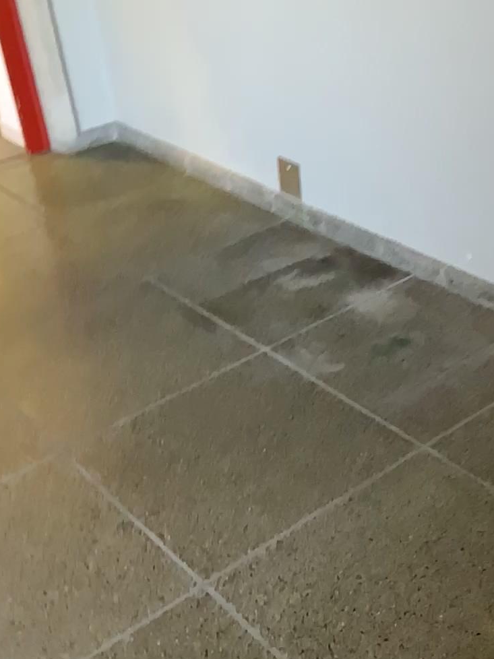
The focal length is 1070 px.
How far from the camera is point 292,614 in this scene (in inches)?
90.8

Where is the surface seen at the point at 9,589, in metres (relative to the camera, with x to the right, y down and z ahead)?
(-0.53, 0.59, 2.50)

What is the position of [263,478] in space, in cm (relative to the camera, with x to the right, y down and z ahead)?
(4, 37, 273)

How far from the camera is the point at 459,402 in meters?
2.87

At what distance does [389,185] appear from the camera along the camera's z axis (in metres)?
3.46

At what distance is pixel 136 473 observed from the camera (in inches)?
111

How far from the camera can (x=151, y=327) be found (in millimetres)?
3467

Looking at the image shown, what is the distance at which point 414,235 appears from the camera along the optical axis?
11.3ft

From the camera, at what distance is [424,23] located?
9.98ft

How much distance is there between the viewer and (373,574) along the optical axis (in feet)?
7.79

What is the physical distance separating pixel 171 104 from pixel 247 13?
792mm

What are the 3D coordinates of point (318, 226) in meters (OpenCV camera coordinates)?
(0.26, -0.37, 3.86)

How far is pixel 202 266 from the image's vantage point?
3.78 m
